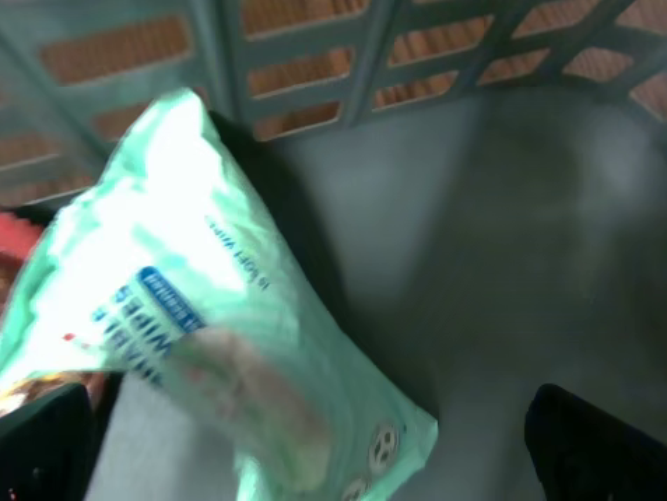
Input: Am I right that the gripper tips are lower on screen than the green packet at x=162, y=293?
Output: Yes.
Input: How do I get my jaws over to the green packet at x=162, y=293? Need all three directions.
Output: Your fingertips get to the green packet at x=162, y=293 if you move the hand 3.0 centimetres left, 2.1 centimetres up and 1.2 centimetres forward.
